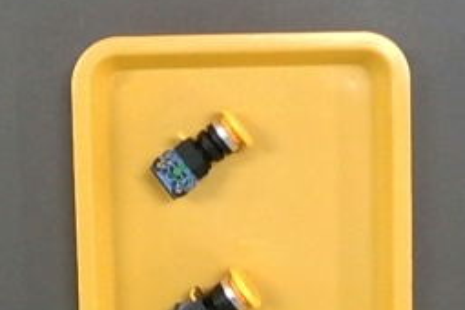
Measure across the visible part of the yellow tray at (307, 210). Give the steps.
Actual size ≈ 26.5 cm
Opposite edges: (78, 245), (410, 239)
Size in the image = sqrt((410 - 78)^2 + (245 - 239)^2) = 332 px
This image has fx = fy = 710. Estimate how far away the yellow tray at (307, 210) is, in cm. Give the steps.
Distance from the camera = focal length * actual size / size in the image = 710 * 26.5 / 332 = 56.7 cm
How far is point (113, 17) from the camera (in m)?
0.582
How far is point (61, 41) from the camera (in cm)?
58.3
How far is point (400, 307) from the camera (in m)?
0.564
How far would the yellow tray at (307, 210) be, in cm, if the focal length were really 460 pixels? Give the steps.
Distance from the camera = focal length * actual size / size in the image = 460 * 26.5 / 332 = 36.7 cm
